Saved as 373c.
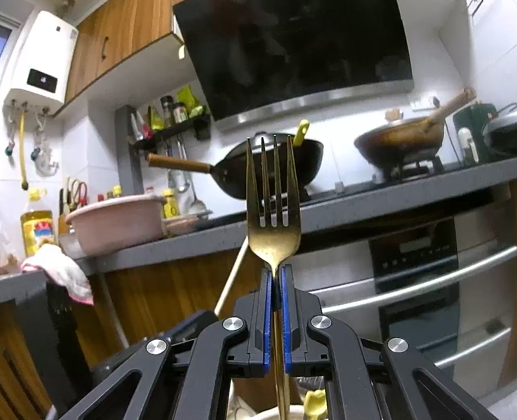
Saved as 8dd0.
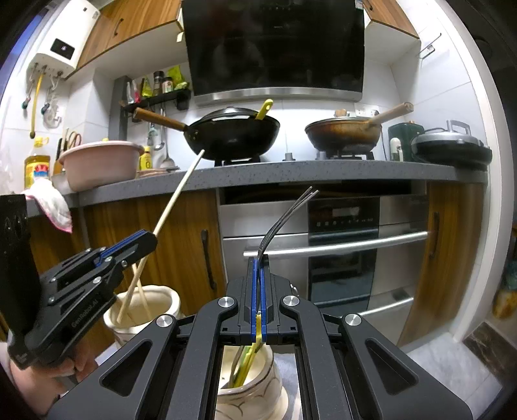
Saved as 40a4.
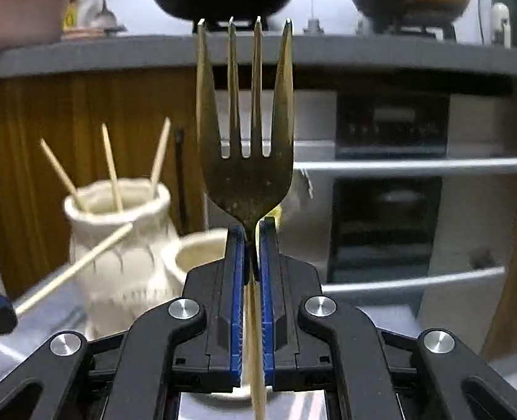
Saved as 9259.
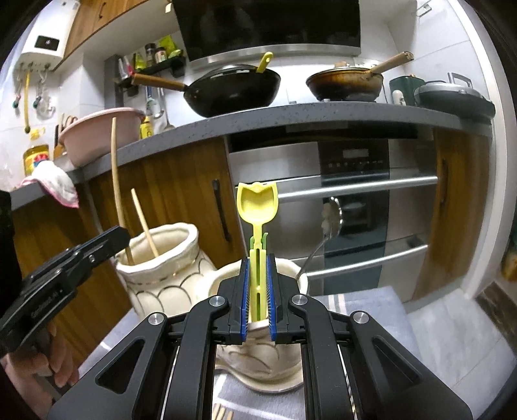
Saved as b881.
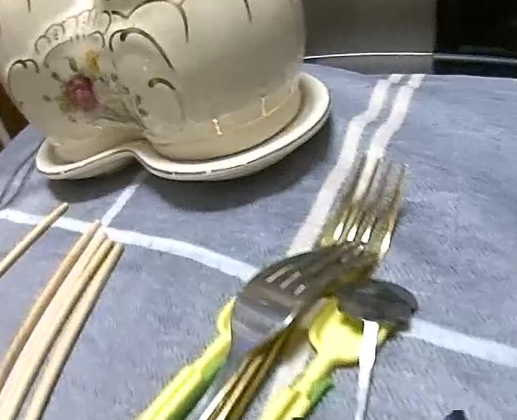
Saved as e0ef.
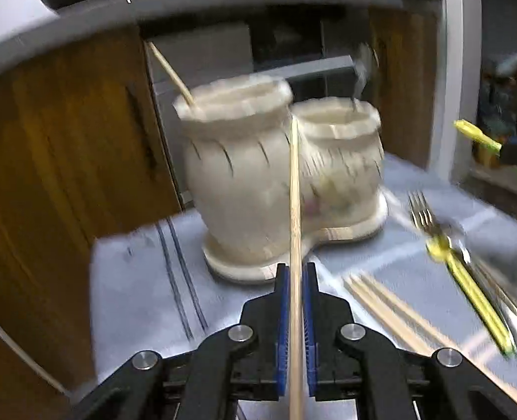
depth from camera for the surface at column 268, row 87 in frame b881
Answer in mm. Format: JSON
{"estimate_mm": 188}

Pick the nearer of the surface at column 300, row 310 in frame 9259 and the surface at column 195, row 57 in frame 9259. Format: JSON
{"estimate": "surface at column 300, row 310 in frame 9259"}

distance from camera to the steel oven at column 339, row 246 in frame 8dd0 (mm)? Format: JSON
{"estimate_mm": 412}

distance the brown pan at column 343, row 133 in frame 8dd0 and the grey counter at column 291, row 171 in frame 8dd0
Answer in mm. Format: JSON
{"estimate_mm": 357}

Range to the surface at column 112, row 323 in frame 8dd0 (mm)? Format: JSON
{"estimate_mm": 119}

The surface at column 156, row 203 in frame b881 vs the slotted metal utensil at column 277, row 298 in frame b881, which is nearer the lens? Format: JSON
{"estimate": "slotted metal utensil at column 277, row 298 in frame b881"}

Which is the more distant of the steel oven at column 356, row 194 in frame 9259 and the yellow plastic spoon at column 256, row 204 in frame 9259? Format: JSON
{"estimate": "steel oven"}

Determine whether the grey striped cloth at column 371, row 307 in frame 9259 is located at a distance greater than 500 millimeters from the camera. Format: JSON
{"estimate": false}

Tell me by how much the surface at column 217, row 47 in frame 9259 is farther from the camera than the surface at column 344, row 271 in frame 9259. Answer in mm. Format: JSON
{"estimate_mm": 235}

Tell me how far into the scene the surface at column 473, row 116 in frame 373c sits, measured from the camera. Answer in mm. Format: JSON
{"estimate_mm": 642}

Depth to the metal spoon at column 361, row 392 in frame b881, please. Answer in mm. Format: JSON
{"estimate_mm": 125}

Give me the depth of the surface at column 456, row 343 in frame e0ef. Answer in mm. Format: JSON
{"estimate_mm": 175}

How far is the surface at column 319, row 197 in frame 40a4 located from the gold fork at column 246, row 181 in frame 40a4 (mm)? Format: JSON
{"estimate_mm": 488}

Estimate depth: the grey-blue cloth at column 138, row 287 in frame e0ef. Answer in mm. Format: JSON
{"estimate_mm": 277}

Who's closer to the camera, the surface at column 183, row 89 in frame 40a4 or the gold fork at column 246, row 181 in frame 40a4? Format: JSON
{"estimate": "gold fork at column 246, row 181 in frame 40a4"}

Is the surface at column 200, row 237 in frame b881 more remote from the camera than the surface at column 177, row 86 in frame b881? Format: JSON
{"estimate": true}

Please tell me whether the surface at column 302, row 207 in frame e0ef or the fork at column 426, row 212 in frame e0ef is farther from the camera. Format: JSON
{"estimate": "fork at column 426, row 212 in frame e0ef"}

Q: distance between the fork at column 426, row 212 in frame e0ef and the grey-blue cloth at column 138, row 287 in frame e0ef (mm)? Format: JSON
{"estimate_mm": 311}

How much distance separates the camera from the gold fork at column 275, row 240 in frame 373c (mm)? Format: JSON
{"estimate_mm": 133}

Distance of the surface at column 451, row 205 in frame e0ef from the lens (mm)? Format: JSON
{"estimate_mm": 307}

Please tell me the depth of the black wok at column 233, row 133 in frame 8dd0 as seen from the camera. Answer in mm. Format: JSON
{"estimate_mm": 578}

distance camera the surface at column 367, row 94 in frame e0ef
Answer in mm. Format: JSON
{"estimate_mm": 763}

